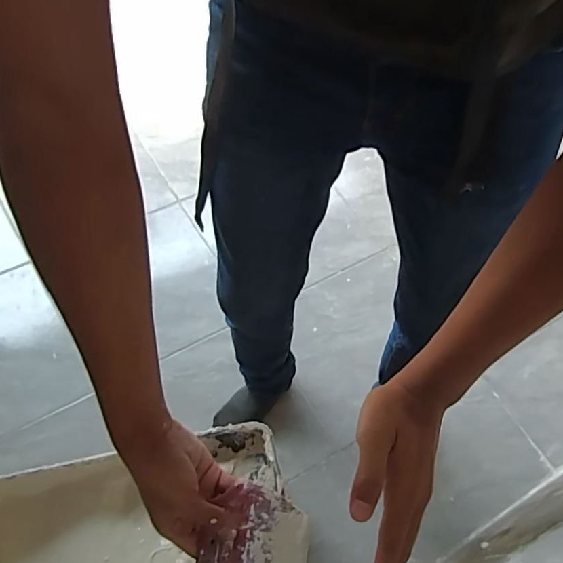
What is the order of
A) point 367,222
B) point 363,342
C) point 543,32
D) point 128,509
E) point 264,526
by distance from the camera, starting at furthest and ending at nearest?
point 367,222, point 363,342, point 128,509, point 543,32, point 264,526

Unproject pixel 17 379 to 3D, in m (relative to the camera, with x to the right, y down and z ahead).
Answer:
(-0.578, 0.228, 1.105)

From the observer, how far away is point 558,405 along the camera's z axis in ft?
3.624

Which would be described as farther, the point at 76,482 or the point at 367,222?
the point at 367,222

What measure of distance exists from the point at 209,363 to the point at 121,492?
59.4cm

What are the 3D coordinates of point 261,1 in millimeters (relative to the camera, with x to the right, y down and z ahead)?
(-14, -220, 465)

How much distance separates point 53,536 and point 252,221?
0.428m

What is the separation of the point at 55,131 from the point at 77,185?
0.107 feet

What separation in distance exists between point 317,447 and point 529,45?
2.701ft

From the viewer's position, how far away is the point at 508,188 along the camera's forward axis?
527 millimetres

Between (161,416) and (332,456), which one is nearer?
(161,416)

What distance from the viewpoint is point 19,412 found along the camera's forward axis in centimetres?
105.8

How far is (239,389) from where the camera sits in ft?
3.573

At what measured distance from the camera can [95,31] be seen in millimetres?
324

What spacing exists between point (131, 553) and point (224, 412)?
1.754 feet

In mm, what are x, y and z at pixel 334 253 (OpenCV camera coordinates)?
(143, -59, 1331)

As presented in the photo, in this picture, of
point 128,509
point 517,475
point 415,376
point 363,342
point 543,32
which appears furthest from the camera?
point 363,342

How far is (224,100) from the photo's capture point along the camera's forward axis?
20.91 inches

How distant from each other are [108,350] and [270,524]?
0.193 meters

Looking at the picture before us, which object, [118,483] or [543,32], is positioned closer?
[543,32]

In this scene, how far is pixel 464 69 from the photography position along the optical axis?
429 mm

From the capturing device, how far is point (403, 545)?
1.020 ft

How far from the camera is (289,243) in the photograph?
2.129 feet
